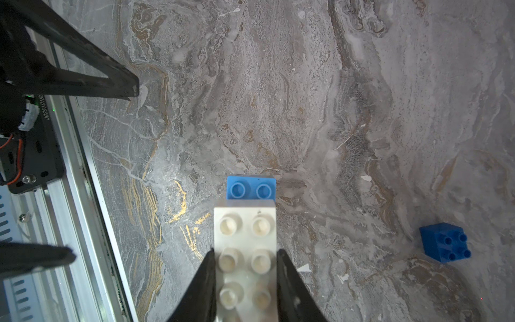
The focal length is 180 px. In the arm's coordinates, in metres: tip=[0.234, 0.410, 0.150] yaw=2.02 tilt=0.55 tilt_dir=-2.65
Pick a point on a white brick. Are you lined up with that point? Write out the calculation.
White brick: at (245, 223)
Where the gripper would land: (248, 261)
Gap right in the picture: about -0.002 m
Gap up in the picture: about 0.020 m
Picture right, in the arm's axes = (cos(yaw), sin(yaw)) = (cos(2.02), sin(2.02)) = (-0.434, 0.901)
Picture up, in the arm's axes = (-sin(yaw), cos(yaw)) = (-0.901, -0.434)
Move = gap right * picture right + gap up * picture up = -0.002 * (-0.434, 0.901) + 0.020 * (-0.901, -0.434) = (-0.017, -0.010) m
Target = tip + move = (0.234, 0.410) + (-0.017, -0.010) = (0.217, 0.400) m
Distance to move = sqrt((-0.017)^2 + (-0.010)^2) = 0.01972 m
Lined up (within 0.02 m)? 0.01972 < 0.02, so yes
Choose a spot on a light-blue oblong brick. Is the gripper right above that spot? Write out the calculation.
Light-blue oblong brick: at (251, 189)
Where the gripper would land: (248, 261)
Gap right in the picture: about 0.001 m
Gap up in the picture: about 0.035 m
Picture right, in the arm's axes = (cos(yaw), sin(yaw)) = (cos(2.02), sin(2.02)) = (-0.434, 0.901)
Picture up, in the arm's axes = (-sin(yaw), cos(yaw)) = (-0.901, -0.434)
Move = gap right * picture right + gap up * picture up = 0.001 * (-0.434, 0.901) + 0.035 * (-0.901, -0.434) = (-0.032, -0.014) m
Target = tip + move = (0.234, 0.410) + (-0.032, -0.014) = (0.202, 0.396) m
Distance to move = sqrt((-0.032)^2 + (-0.014)^2) = 0.035 m
Lined up (within 0.02 m)? 0.035 >= 0.02, so no
